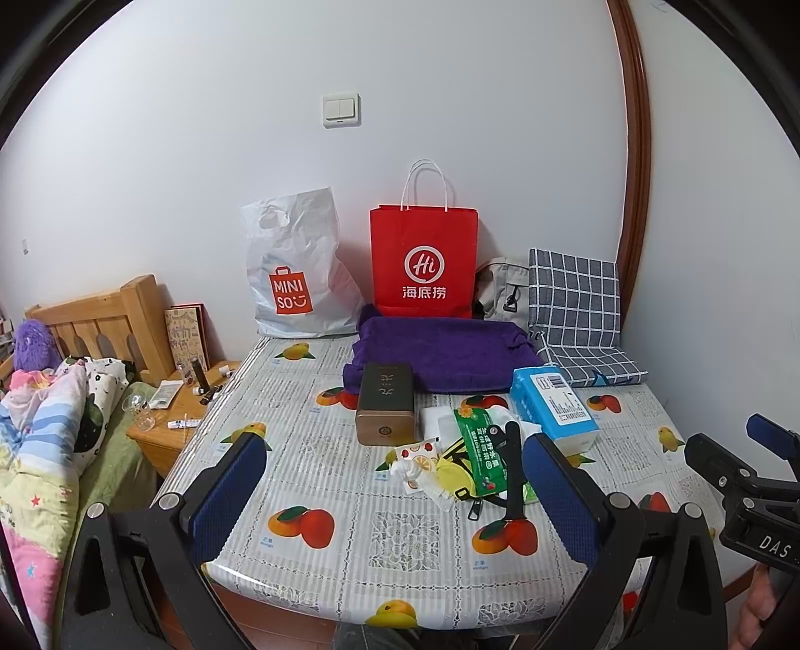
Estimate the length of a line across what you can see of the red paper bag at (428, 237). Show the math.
Actual span ~ 22.7 cm
Endpoints: (370, 236), (477, 239)
Apparent span = sqrt((477 - 370)**2 + (239 - 236)**2) = 107 px
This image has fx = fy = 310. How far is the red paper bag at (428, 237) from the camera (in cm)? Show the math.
Depth = focal length * actual span / apparent span = 310 * 22.7 / 107 = 65.8 cm
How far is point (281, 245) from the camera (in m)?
0.540
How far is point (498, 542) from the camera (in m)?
0.295
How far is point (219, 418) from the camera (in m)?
0.459
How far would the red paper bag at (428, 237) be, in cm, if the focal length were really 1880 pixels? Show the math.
Depth = focal length * actual span / apparent span = 1880 * 22.7 / 107 = 398.8 cm
